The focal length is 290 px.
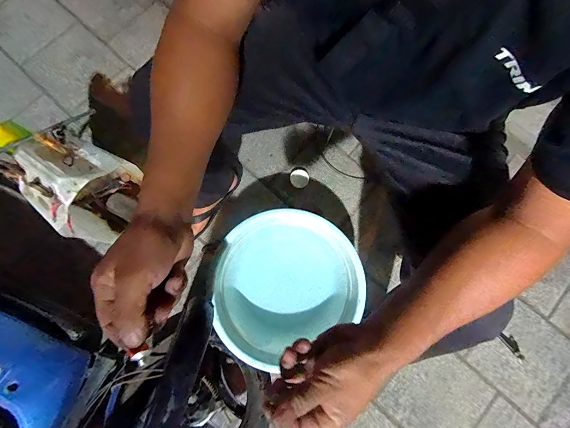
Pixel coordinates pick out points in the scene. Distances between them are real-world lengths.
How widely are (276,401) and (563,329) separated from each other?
0.952m

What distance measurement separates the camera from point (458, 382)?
2.613ft

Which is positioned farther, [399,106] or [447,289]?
[399,106]

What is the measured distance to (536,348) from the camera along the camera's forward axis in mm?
799

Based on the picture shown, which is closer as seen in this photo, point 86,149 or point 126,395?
point 86,149

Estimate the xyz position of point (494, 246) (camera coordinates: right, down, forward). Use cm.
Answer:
(22.9, 3.6, 31.9)

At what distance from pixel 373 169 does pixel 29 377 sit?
38.48 inches

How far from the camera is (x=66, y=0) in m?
0.987

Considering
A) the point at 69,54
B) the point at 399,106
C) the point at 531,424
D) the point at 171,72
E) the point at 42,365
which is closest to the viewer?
the point at 171,72

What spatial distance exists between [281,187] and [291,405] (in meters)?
0.665

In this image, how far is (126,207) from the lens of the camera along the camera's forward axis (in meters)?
0.885

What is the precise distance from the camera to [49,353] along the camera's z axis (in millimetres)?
637

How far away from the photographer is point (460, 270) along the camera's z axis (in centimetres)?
32.7

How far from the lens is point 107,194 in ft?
2.756

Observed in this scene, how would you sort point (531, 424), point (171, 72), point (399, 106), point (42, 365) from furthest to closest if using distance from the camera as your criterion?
point (531, 424)
point (42, 365)
point (399, 106)
point (171, 72)

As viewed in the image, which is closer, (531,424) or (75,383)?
(75,383)

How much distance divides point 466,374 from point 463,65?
2.809 ft

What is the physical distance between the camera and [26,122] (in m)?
0.905

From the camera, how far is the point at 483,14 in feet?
0.682

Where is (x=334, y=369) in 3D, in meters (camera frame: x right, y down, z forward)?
(0.050, 0.158, 0.297)

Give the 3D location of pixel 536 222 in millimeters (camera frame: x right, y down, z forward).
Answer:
(264, 9, 307)

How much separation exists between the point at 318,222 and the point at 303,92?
0.353m

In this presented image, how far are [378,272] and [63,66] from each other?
3.860ft
